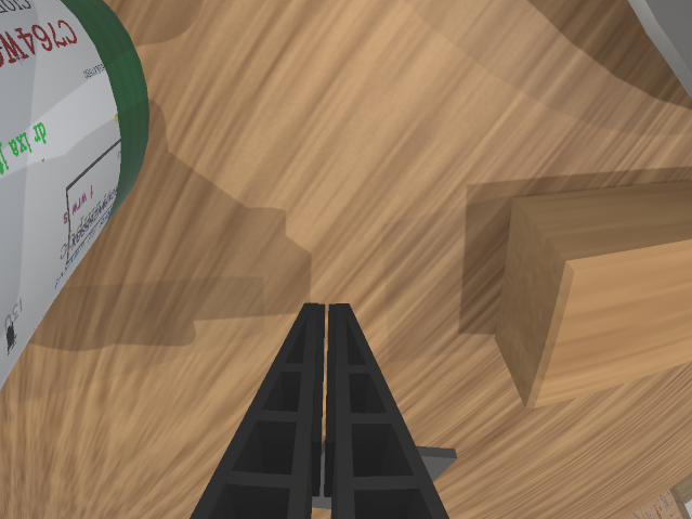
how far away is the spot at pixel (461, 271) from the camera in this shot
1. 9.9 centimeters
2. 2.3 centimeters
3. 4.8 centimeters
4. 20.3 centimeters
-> 1
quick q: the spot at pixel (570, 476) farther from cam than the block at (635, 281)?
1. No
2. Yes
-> 2
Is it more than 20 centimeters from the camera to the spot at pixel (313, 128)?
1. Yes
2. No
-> 2
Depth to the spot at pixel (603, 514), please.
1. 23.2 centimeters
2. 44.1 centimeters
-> 1
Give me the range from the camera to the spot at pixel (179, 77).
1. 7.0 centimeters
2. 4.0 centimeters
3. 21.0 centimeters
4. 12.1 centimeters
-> 1
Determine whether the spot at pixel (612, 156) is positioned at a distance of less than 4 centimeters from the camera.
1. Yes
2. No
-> 2
